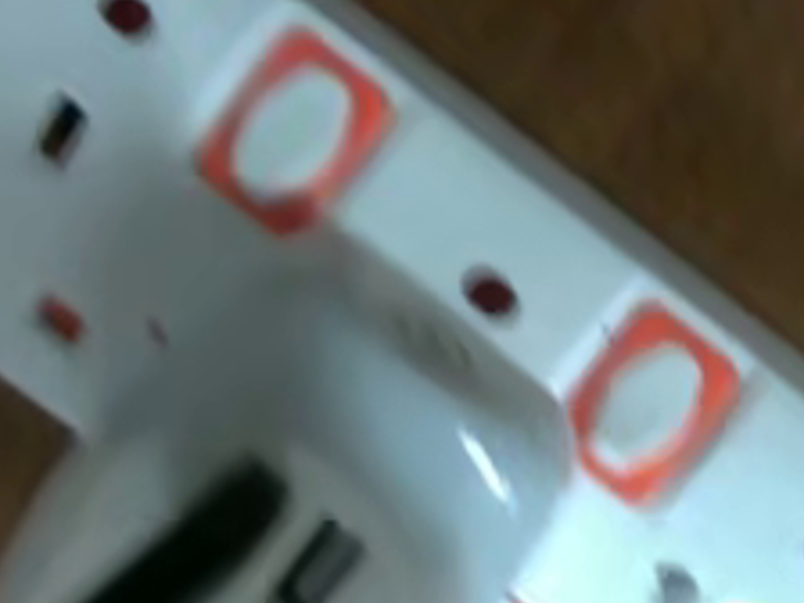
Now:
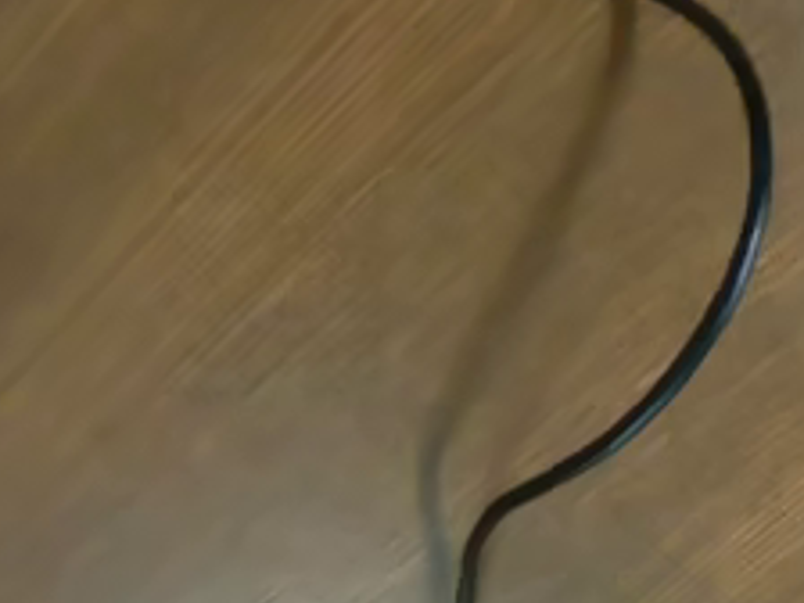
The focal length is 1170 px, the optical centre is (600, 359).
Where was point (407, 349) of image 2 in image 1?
out of view
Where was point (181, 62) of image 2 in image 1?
out of view
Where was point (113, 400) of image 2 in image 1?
out of view
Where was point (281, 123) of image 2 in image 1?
out of view
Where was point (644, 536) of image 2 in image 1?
out of view
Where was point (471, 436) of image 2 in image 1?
out of view
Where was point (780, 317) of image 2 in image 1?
out of view
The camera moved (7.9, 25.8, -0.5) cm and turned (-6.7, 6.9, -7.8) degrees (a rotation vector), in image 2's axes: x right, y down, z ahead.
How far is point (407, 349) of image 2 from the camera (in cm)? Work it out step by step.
Match in image 1: out of view, so can't triangulate
Estimated depth ≈ 28.7 cm
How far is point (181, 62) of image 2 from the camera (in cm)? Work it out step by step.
Match in image 1: out of view, so can't triangulate
Estimated depth ≈ 26.3 cm
